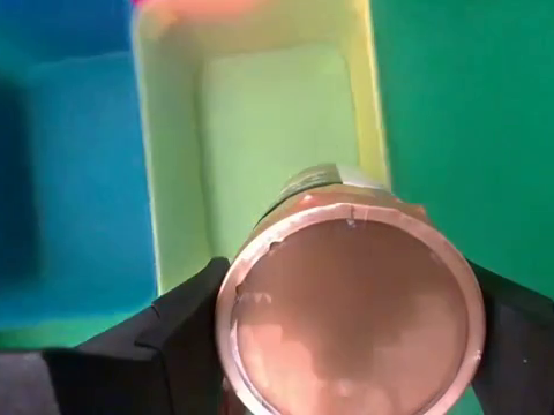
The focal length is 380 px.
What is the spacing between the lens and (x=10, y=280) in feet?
0.879

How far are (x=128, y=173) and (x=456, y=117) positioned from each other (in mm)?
256

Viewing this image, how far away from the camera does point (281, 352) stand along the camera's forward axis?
0.094 metres

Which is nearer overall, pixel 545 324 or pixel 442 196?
pixel 545 324

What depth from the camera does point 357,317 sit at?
9.3 centimetres

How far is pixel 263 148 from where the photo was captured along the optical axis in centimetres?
28.8

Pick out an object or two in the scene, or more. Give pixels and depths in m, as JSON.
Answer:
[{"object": "round jar", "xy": [351, 311], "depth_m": 0.093}]

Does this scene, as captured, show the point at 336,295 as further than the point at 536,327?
Yes

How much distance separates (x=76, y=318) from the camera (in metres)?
0.228

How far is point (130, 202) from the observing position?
30.2 cm

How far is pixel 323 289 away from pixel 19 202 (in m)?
0.276

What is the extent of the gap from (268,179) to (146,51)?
0.382 ft

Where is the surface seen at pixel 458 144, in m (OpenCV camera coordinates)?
(0.135, -0.047, 0.268)

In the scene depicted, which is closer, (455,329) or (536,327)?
(536,327)

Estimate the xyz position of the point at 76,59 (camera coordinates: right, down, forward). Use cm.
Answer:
(-15.6, -11.6, 30.2)

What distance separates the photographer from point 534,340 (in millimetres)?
63

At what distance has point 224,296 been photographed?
0.312 ft

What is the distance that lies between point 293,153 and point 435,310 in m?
0.208
